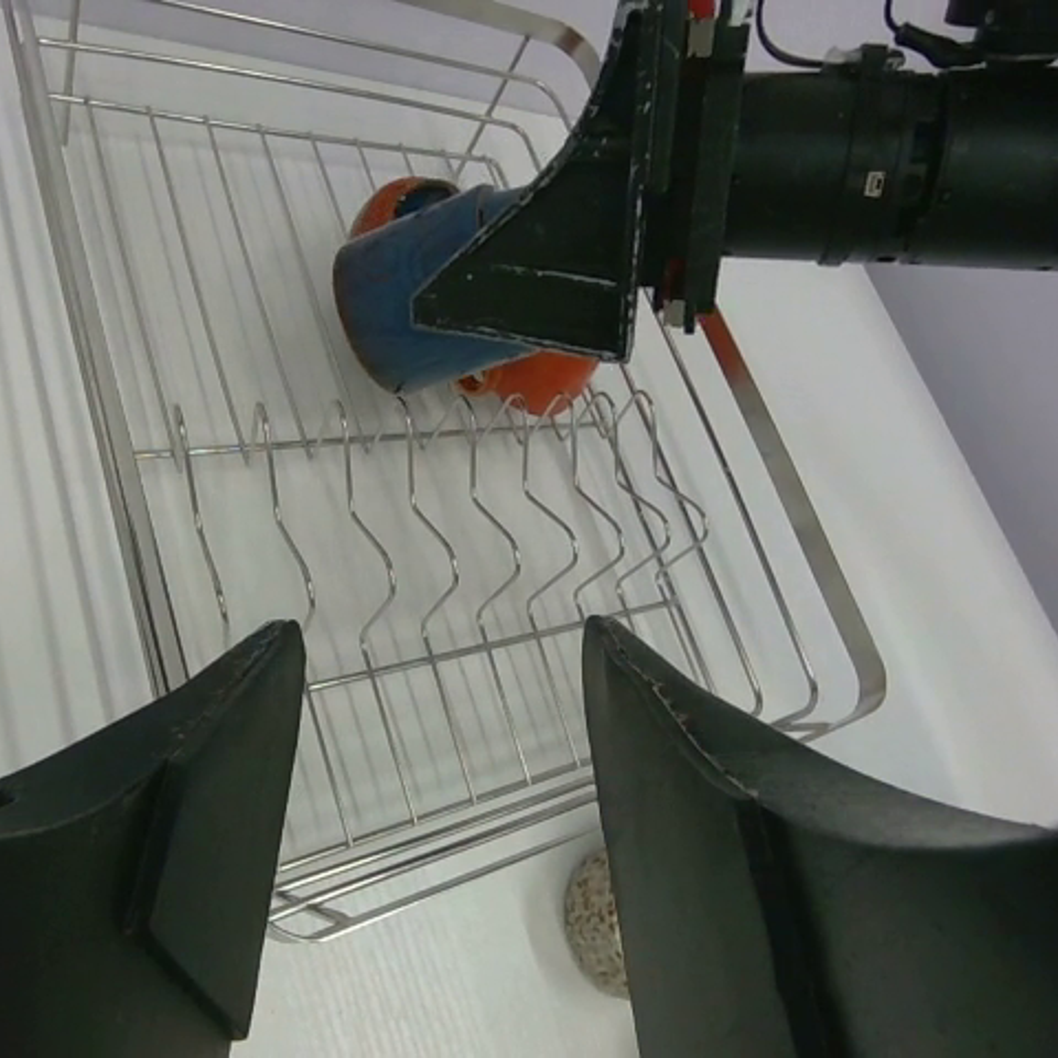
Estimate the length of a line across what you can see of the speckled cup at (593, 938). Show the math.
Real span: about 5.2 cm
Endpoints: (582, 863), (601, 987)
Span in the image = sqrt((601 - 582)^2 + (987 - 863)^2) = 125 px
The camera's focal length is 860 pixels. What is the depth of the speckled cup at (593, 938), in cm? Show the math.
Depth = focal length * real span / span in the image = 860 * 5.2 / 125 = 35.8 cm
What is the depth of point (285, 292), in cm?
45.1
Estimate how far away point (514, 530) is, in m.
0.453
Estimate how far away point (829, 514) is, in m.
0.607
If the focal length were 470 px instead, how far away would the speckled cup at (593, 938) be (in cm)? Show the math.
Depth = focal length * real span / span in the image = 470 * 5.2 / 125 = 19.6 cm
